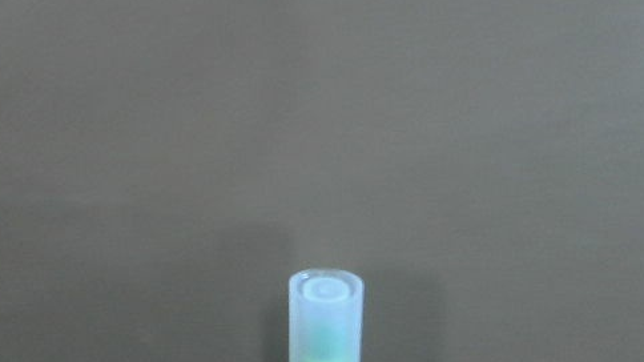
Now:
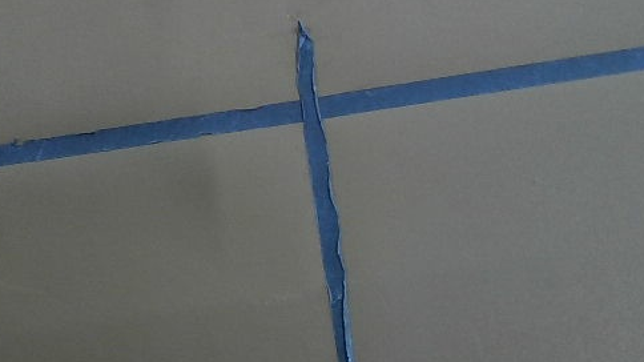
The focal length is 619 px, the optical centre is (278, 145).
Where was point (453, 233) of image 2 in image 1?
out of view
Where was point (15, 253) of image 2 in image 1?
[47, 135]
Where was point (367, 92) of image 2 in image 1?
out of view
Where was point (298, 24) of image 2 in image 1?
out of view
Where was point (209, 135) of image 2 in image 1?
out of view
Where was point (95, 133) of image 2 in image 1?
out of view
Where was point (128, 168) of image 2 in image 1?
out of view
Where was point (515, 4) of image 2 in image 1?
out of view
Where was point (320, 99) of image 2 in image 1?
out of view
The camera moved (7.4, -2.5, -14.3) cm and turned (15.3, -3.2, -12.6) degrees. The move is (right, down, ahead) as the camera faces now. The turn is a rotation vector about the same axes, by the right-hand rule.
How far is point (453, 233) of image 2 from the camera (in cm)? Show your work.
Same point in image 1: out of view, so can't triangulate
Depth by eye ≈ 27.5 cm
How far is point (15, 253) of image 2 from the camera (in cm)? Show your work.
Same point in image 1: (47, 135)
Lens distortion: small
Corrected for the turn = (47, 135) rotated by (-15.3, 3.2, 12.6) degrees = (71, 253)
Disparity in x = 71 - 15 = 56 px
Pixels from centre = 71 - 278 = -207 px
Depth = (focal length · move right - pixels from centre · move ahead) / disparity = (619 · 7.4 - (-207) · (-14.3)) / 56 = (4580.6 - 2960.1) / 56 = 1620.5 / 56 = 28.9 cm
